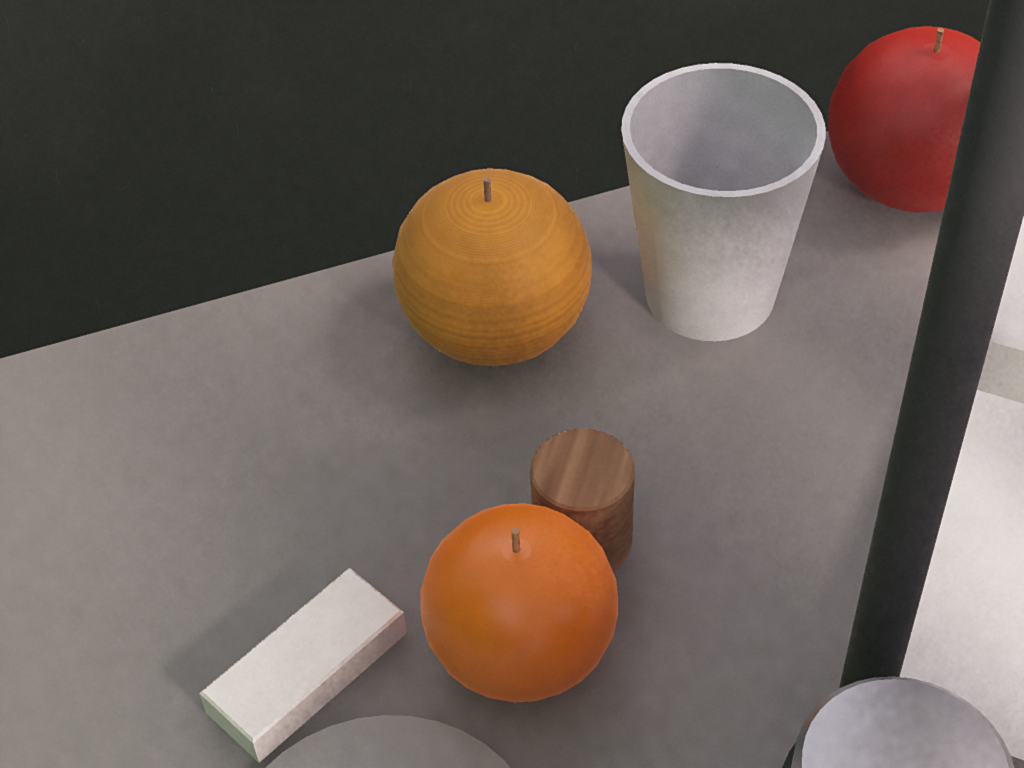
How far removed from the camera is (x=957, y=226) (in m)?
0.366

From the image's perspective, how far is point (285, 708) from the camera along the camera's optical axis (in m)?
0.540

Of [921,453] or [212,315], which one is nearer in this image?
[921,453]

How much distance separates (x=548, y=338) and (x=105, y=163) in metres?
0.413

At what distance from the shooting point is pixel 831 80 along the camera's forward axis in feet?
3.588

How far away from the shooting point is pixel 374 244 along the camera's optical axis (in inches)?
41.65

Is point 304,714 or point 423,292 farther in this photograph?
point 423,292

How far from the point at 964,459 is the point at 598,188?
0.532 meters

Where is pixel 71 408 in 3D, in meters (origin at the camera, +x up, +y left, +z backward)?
(-0.009, 0.169, -0.645)

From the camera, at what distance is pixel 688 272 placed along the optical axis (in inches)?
24.55

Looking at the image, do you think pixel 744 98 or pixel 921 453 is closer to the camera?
pixel 921 453

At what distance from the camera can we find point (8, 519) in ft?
2.006

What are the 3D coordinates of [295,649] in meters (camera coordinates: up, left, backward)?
(-0.088, 0.071, -0.554)

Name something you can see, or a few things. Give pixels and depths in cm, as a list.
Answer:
- cup (711, 234): 60.1 cm

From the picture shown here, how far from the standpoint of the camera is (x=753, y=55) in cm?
105.3

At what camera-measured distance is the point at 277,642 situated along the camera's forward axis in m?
0.556

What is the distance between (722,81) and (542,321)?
0.379 feet

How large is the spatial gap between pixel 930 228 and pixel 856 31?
41.2 cm
